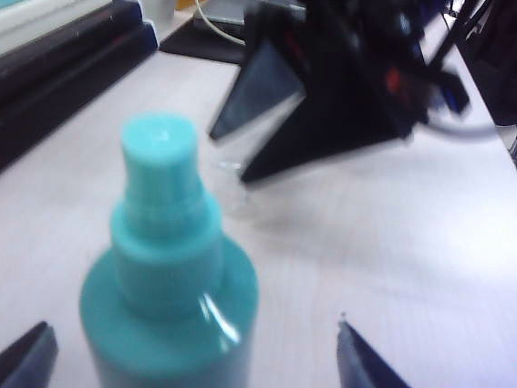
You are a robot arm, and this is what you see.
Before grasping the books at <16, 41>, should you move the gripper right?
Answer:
no
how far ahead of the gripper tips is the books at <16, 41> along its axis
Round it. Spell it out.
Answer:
twenty-four centimetres
